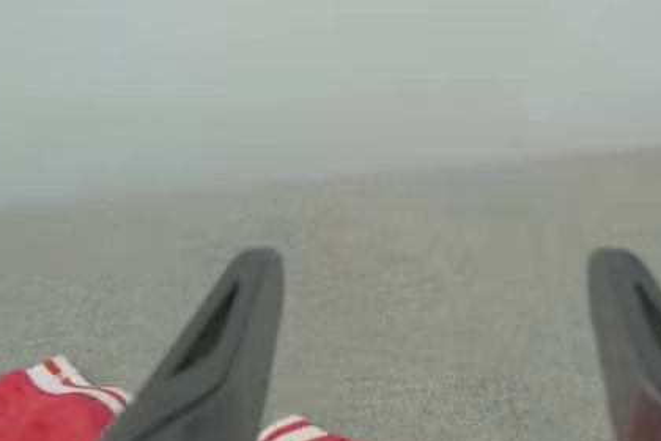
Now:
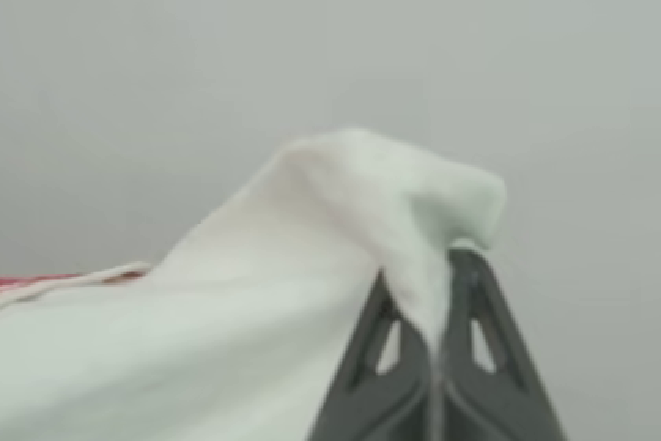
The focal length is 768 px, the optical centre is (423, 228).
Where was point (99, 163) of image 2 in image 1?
out of view
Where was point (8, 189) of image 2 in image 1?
out of view
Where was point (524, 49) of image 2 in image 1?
out of view
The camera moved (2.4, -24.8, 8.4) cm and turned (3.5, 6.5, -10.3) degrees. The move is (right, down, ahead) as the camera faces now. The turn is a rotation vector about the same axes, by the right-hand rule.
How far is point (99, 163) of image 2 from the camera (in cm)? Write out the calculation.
Match in image 1: out of view, so can't triangulate
Depth by eye ~ 42.5 cm
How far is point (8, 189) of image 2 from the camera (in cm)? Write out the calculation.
Match in image 1: out of view, so can't triangulate
Depth by eye ~ 43.2 cm
